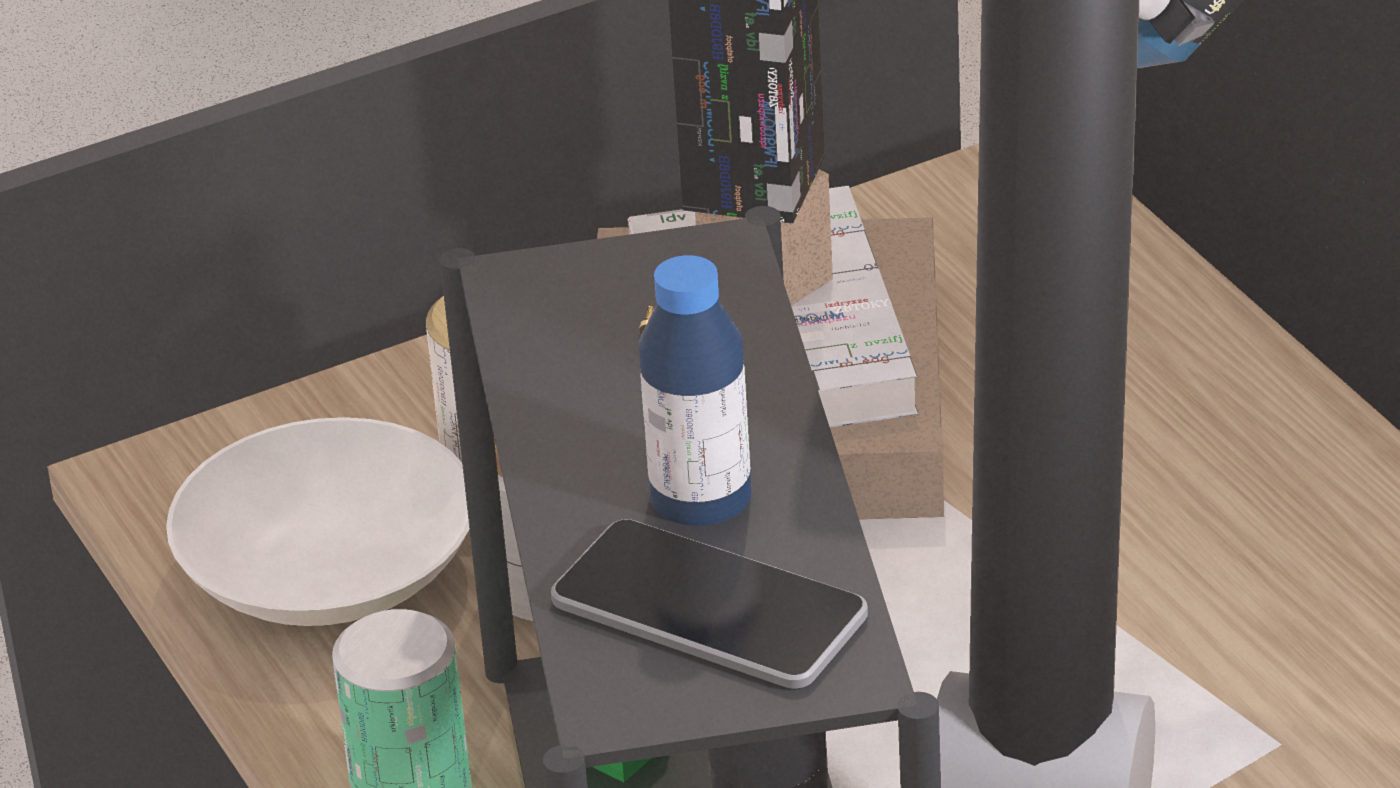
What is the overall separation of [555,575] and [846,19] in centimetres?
95.4

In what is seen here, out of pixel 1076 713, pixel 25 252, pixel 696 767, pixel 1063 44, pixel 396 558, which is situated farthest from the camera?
pixel 25 252

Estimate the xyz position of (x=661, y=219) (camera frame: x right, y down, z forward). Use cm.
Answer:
(-2.4, -10.9, 267.9)

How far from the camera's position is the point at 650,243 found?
7.509 ft

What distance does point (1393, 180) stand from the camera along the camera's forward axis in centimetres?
262.9

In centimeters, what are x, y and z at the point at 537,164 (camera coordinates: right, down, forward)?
(-10.9, -15.4, 288.0)

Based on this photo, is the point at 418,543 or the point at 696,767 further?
the point at 418,543

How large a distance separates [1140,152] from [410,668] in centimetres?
84.2

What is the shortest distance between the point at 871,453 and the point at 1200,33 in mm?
363

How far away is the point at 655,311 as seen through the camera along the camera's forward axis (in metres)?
2.045

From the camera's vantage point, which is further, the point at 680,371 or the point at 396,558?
the point at 396,558

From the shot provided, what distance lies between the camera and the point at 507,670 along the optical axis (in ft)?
8.035

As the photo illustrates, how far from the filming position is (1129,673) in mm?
2431

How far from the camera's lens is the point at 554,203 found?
2.904 m

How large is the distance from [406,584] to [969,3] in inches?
80.17

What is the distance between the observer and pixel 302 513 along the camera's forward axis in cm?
257.9

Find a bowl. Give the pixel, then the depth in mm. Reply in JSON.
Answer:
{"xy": [320, 520], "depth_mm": 2576}

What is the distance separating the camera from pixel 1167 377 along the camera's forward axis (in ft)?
8.702
